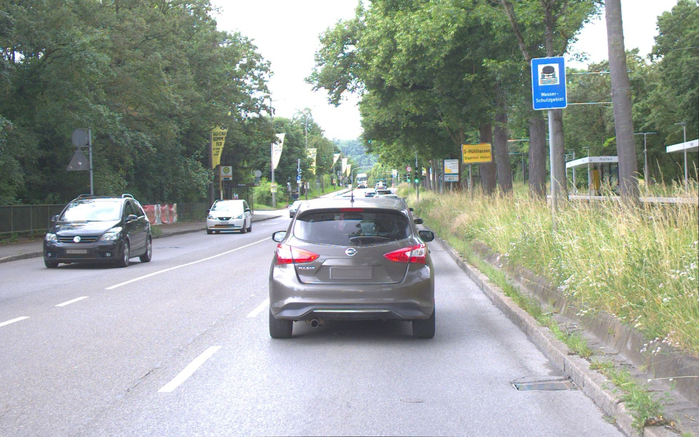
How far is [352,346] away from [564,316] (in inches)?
105

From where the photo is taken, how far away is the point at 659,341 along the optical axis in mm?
9576

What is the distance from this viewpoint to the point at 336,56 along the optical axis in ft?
169

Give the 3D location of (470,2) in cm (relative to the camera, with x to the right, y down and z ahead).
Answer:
(280, -477, 2829)

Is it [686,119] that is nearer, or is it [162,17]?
[162,17]

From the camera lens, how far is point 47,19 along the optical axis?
132 ft

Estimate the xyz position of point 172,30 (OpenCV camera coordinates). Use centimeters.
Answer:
(-839, -874, 5992)

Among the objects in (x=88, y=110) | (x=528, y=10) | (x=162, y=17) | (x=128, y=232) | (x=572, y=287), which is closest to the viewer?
(x=572, y=287)

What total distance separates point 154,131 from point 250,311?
1359 inches

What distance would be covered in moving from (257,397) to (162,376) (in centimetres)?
151

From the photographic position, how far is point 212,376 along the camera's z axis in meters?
10.8

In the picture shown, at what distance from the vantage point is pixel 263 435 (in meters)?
8.18

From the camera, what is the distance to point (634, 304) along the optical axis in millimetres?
10416

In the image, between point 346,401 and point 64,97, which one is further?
point 64,97

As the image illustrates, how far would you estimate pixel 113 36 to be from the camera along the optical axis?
136 feet

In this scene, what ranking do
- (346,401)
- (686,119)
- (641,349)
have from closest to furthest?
1. (346,401)
2. (641,349)
3. (686,119)

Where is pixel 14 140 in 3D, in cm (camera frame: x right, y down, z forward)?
(-972, -215, 3640)

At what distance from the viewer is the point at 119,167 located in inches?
1935

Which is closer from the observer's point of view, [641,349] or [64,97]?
[641,349]

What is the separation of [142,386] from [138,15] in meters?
41.4

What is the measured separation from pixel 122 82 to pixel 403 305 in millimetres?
38845

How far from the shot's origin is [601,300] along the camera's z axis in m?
12.2

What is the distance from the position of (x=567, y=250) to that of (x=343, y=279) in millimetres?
4444
